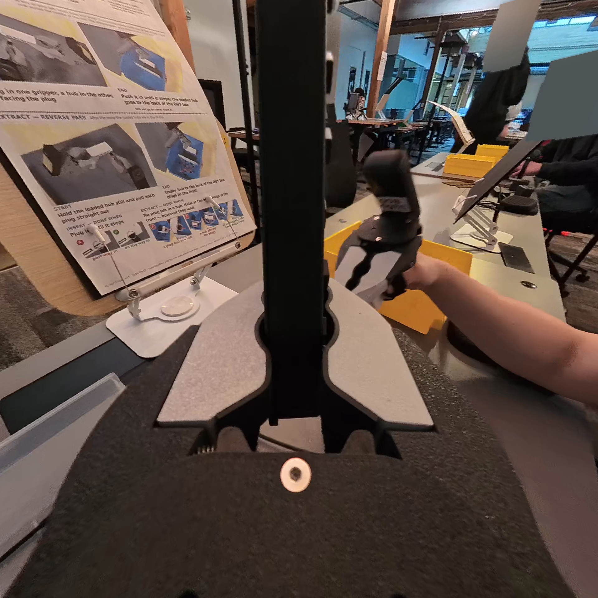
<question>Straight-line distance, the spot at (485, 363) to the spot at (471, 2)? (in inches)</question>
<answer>267.2in.</answer>
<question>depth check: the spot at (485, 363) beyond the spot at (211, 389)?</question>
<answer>Yes.</answer>
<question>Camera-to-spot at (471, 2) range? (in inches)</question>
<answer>164.8in.</answer>
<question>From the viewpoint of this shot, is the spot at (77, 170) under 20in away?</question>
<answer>Yes.</answer>
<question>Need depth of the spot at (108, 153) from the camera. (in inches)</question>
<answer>12.6in.</answer>
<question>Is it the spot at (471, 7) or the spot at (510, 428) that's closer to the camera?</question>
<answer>The spot at (510, 428).</answer>
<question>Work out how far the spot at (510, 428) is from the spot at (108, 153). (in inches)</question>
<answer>25.6in.</answer>
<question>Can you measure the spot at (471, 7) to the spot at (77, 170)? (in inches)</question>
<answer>273.4in.</answer>
